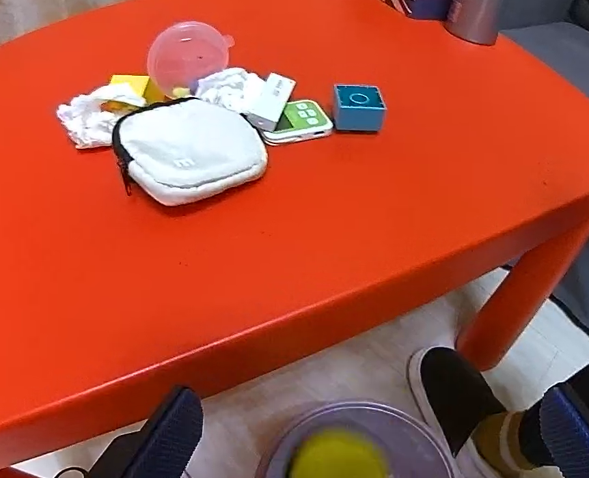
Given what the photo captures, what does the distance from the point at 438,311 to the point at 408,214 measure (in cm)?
56.1

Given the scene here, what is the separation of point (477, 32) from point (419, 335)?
0.50 metres

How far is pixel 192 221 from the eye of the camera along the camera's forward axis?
8.67 inches

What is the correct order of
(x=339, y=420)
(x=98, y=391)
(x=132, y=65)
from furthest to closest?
(x=339, y=420) > (x=132, y=65) > (x=98, y=391)

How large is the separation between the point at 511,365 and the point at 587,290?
0.712ft

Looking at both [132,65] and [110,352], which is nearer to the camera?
[110,352]

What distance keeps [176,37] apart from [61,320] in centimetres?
19.8

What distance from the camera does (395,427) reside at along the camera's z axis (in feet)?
1.40

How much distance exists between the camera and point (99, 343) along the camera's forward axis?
0.564 feet

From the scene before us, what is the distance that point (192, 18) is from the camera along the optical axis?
426 millimetres

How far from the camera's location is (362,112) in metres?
0.26

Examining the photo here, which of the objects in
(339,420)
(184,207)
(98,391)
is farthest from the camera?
(339,420)

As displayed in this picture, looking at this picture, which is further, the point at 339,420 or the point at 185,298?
the point at 339,420

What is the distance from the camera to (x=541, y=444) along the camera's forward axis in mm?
367

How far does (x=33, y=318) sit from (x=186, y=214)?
0.10 metres

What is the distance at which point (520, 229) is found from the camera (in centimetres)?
23.4

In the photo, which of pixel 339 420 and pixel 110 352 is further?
pixel 339 420

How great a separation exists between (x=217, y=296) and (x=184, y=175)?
6.4 centimetres

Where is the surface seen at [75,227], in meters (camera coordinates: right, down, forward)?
(-0.125, -0.009, 0.216)

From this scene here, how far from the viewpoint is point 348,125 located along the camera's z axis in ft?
0.89

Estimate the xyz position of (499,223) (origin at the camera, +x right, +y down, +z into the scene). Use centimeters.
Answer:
(12.0, -1.1, 22.8)

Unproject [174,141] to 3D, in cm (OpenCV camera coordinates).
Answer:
(-6.7, -5.3, 22.1)

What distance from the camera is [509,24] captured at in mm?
651
